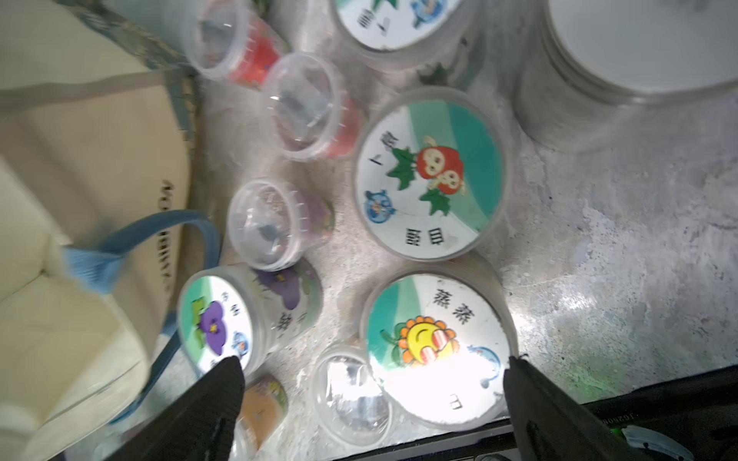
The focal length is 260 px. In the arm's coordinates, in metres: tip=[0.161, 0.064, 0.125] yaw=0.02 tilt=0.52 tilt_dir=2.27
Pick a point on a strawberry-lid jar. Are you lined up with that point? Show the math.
Strawberry-lid jar: pixel (431, 176)
Spot straight below the gripper: (406, 324)
Offset right in the picture ≈ 0.011 m
Offset up in the picture ≈ 0.073 m
Picture right, in the arm's axes = (cos(yaw), sin(yaw)) = (cos(0.02), sin(0.02)) = (1.000, 0.020)
Picture up, in the arm's axes = (-sin(yaw), cos(yaw)) = (-0.020, 1.000)
Move = offset right × picture right + offset up × picture up = 0.011 × (1.000, 0.020) + 0.073 × (-0.020, 1.000) = (0.010, 0.073) m
Goal = tip + move = (0.161, 0.064) + (0.010, 0.073) = (0.171, 0.137) m
Length of the move = √(0.010² + 0.073²) = 0.074 m
Lined up (within 0.02 m)? 0.074 ≥ 0.02, so no
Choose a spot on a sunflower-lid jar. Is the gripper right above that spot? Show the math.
Sunflower-lid jar: pixel (436, 351)
Spot straight below the gripper: (406, 324)
Offset right in the picture ≈ 0.016 m
Offset up in the picture ≈ -0.011 m
Picture right, in the arm's axes = (cos(yaw), sin(yaw)) = (cos(0.02), sin(0.02)) = (1.000, 0.020)
Picture up, in the arm's axes = (-sin(yaw), cos(yaw)) = (-0.020, 1.000)
Move = offset right × picture right + offset up × picture up = 0.016 × (1.000, 0.020) + (-0.011) × (-0.020, 1.000) = (0.016, -0.011) m
Goal = tip + move = (0.161, 0.064) + (0.016, -0.011) = (0.177, 0.053) m
Length of the move = √(0.016² + (-0.011)²) = 0.019 m
Lined up (within 0.02 m)? 0.019 < 0.02, so yes
